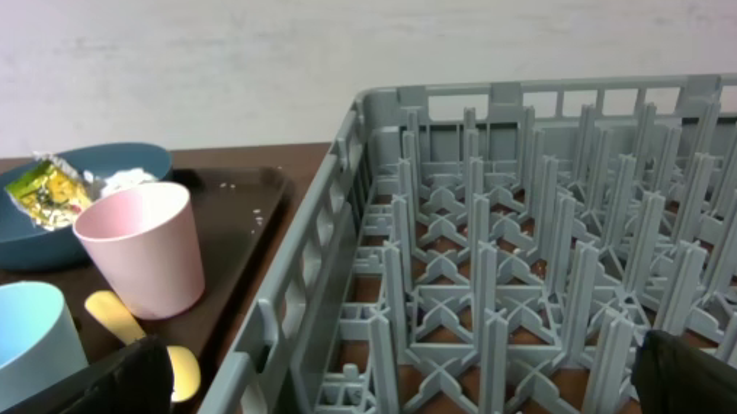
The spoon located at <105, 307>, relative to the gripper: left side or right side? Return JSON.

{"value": "left"}

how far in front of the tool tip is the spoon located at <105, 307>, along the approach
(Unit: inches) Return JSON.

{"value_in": 8.5}

